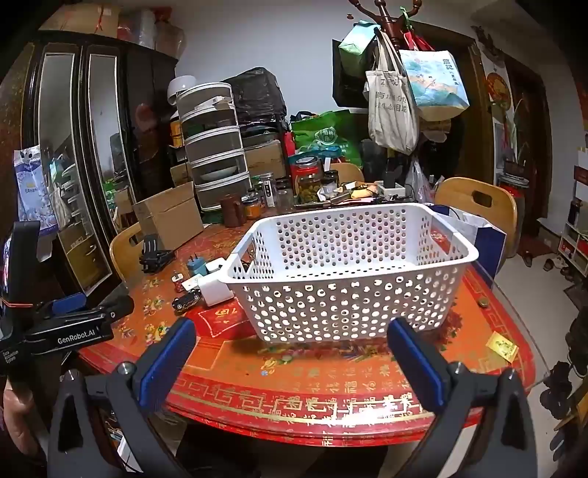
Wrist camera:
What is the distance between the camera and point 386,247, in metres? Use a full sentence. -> The z-distance from the camera to point 386,247 is 0.457 m.
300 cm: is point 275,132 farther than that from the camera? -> No
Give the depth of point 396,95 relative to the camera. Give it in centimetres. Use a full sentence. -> The z-distance from the camera to point 396,95 is 82.0 cm.
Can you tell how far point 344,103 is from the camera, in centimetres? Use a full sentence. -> Looking through the camera, point 344,103 is about 108.4 cm away.
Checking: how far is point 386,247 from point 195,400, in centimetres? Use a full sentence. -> distance from point 386,247 to point 195,400 is roughly 45.1 cm
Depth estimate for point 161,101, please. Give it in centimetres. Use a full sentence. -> Measured from the camera, point 161,101 is 134.0 cm away.
